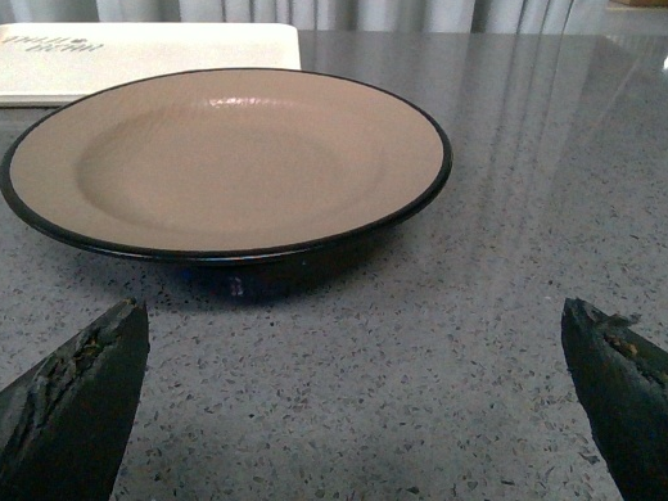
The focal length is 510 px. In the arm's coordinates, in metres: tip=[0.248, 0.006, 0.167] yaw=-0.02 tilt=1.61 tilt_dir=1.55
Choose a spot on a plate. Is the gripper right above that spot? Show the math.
Plate: at (222, 166)
Going straight down, the gripper lands: below the image
Error right in the image ≈ -0.056 m
Error up in the image ≈ 0.191 m
Image right, in the arm's axes = (cos(yaw), sin(yaw)) = (cos(-0.02), sin(-0.02)) = (1.000, -0.020)
Image up, in the arm's axes = (-sin(yaw), cos(yaw)) = (0.020, 1.000)
Move = error right × image right + error up × image up = -0.056 × (1.000, -0.020) + 0.191 × (0.020, 1.000) = (-0.052, 0.192) m
Goal = tip + move = (0.248, 0.006) + (-0.052, 0.192) = (0.196, 0.198) m
Distance to move = √((-0.052)² + 0.192²) = 0.199 m
Lined up (within 0.02 m)? 0.199 ≥ 0.02, so no
